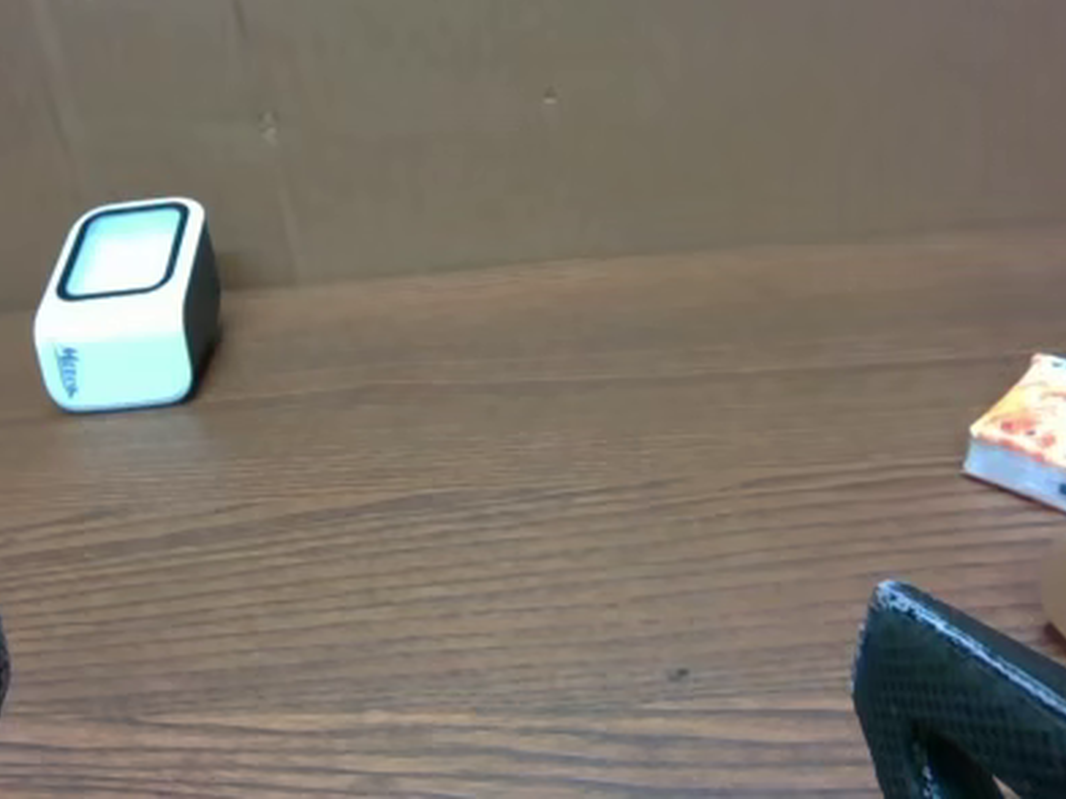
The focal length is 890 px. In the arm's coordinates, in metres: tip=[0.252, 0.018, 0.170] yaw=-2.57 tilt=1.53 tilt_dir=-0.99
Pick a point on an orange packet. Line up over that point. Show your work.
Orange packet: at (1064, 425)
Where the gripper would land: below the picture
Offset right in the picture ≈ 0.237 m
Offset up in the picture ≈ 0.227 m
Picture right, in the arm's axes = (cos(yaw), sin(yaw)) = (cos(-2.57), sin(-2.57)) = (-0.841, -0.541)
Picture up, in the arm's axes = (-sin(yaw), cos(yaw)) = (0.541, -0.841)
Move = offset right × picture right + offset up × picture up = 0.237 × (-0.841, -0.541) + 0.227 × (0.541, -0.841) = (-0.077, -0.319) m
Goal = tip + move = (0.252, 0.018) + (-0.077, -0.319) = (0.175, -0.301) m
Distance to move = √((-0.077)² + (-0.319)²) = 0.328 m
Lined up before the move (within 0.02 m)? 0.328 ≥ 0.02, so no
